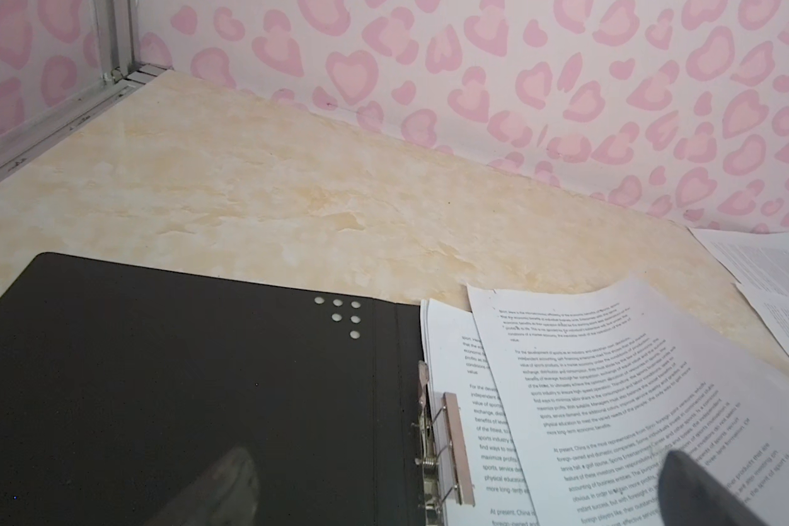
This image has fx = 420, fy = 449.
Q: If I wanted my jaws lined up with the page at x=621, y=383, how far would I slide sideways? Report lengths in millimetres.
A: Right 158mm.
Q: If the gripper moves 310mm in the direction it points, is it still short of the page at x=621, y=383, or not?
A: No.
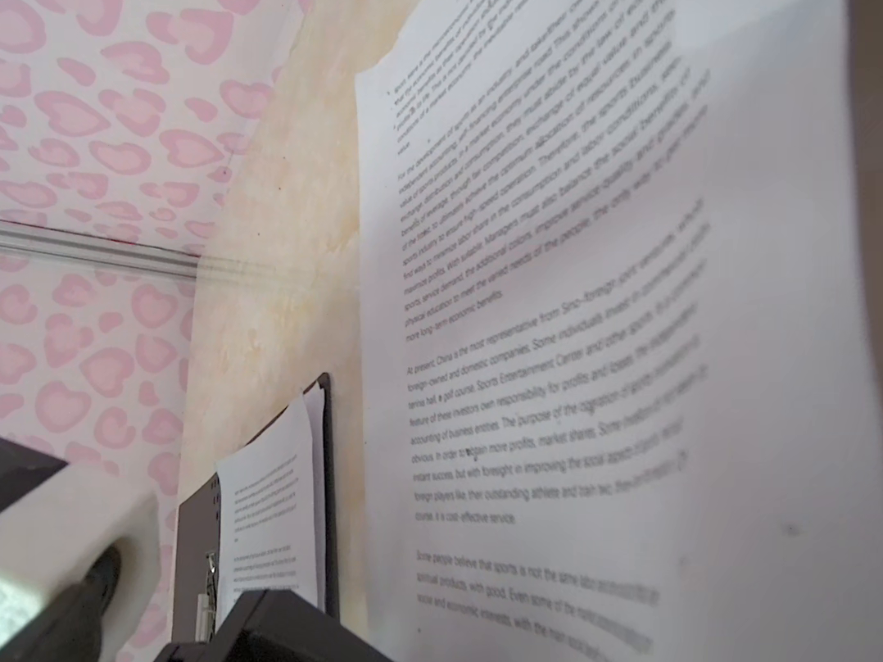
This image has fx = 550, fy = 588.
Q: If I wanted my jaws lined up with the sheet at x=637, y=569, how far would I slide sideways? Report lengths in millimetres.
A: Right 63mm.
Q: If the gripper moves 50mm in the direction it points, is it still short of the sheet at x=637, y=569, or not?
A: No.
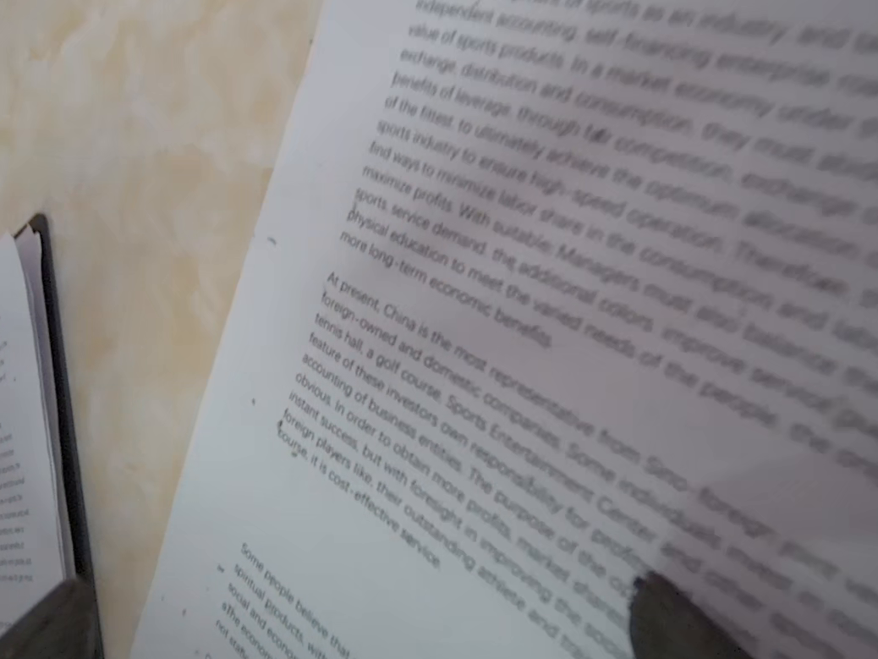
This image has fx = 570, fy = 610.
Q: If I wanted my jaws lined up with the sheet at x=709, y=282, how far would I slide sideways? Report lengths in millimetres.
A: Right 63mm.
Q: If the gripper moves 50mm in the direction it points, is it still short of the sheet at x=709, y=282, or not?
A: No.
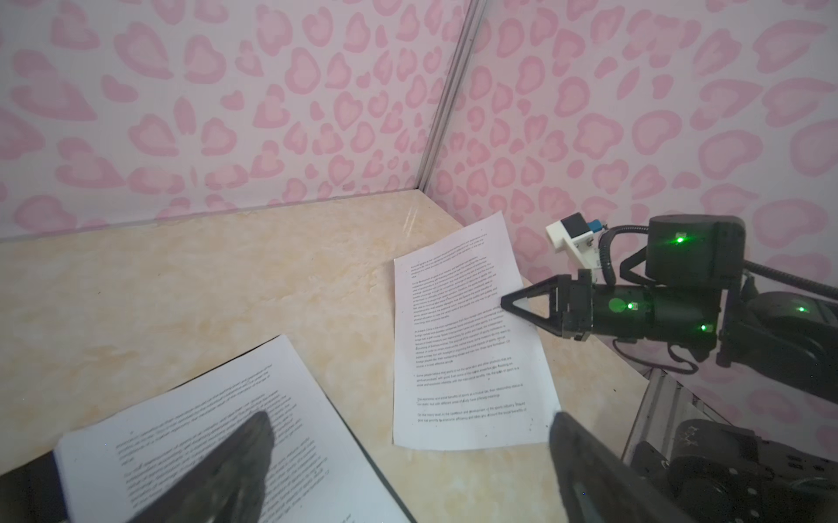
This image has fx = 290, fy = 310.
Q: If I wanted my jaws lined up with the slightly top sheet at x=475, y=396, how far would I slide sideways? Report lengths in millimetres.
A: Right 90mm.
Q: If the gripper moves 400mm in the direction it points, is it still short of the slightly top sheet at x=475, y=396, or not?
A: No.
